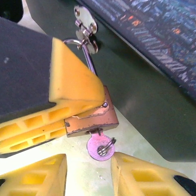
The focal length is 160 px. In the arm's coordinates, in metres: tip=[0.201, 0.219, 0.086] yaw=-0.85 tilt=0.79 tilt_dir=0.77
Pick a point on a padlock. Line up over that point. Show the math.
Padlock: pixel (92, 121)
Where the gripper would land: (92, 159)
Gap right in the picture ~ 0.003 m
Gap up in the picture ~ 0.020 m
Picture right, in the arm's axes = (cos(yaw), sin(yaw)) = (cos(-0.85), sin(-0.85)) = (0.660, -0.751)
Picture up, in the arm's axes = (-sin(yaw), cos(yaw)) = (0.751, 0.660)
Move = gap right * picture right + gap up * picture up = 0.003 * (0.660, -0.751) + 0.020 * (0.751, 0.660) = (0.017, 0.011) m
New position = tip + move = (0.201, 0.219) + (0.017, 0.011) = (0.218, 0.230) m
Distance to move = sqrt(0.017**2 + 0.011**2) = 0.02025 m
Lined up before the move (within 0.02 m)? 0.02025 >= 0.02, so no
